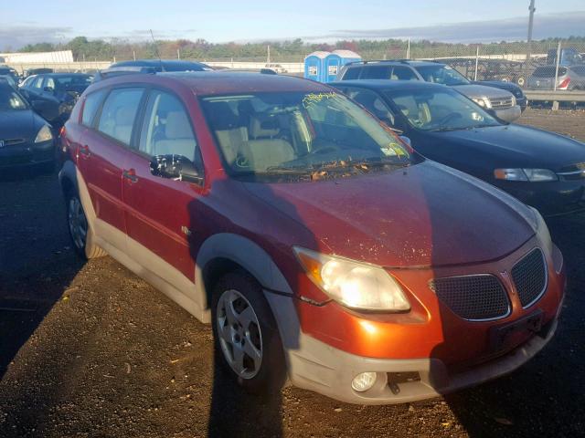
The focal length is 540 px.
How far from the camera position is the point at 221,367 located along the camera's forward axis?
333cm

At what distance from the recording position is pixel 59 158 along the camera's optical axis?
18.3 feet

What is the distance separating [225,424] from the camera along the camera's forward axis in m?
2.84

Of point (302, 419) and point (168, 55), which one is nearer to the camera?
point (302, 419)

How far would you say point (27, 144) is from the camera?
858 centimetres

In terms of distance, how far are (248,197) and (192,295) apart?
84 centimetres

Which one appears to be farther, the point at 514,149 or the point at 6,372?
the point at 514,149

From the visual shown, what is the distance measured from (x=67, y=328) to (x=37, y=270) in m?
1.36

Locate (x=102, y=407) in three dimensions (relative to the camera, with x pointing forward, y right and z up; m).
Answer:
(2.99, -1.06, -1.05)

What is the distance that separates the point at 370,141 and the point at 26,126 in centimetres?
695

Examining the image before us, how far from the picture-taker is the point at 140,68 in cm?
1327

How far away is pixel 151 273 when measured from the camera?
392 cm

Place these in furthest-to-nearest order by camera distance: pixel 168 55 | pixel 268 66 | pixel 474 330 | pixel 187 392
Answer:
1. pixel 168 55
2. pixel 268 66
3. pixel 187 392
4. pixel 474 330

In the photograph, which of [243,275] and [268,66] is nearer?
[243,275]

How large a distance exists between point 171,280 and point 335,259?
153 centimetres

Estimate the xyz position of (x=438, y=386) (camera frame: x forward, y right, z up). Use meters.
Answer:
(2.54, 0.69, -0.79)

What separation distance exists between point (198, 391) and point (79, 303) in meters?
1.67

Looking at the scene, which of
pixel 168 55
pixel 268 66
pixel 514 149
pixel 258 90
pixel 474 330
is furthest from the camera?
pixel 168 55

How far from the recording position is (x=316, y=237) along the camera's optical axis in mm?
2645

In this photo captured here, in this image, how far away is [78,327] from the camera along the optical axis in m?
3.90

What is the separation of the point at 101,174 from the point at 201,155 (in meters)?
1.44

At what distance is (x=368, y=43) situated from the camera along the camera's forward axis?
57.5 m

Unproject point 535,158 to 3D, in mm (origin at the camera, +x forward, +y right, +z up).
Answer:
(5445, 2459, 616)
